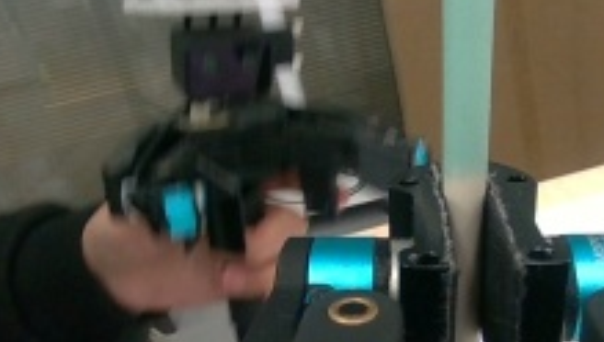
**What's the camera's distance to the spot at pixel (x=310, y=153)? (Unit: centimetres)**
26 cm.

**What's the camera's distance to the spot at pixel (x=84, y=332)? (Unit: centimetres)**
38 cm.

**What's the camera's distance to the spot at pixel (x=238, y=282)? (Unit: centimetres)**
31 cm.

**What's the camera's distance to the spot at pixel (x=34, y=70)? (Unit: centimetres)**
252 cm.

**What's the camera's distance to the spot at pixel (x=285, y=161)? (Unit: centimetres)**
27 cm.

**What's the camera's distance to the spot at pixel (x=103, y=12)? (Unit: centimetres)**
245 cm.

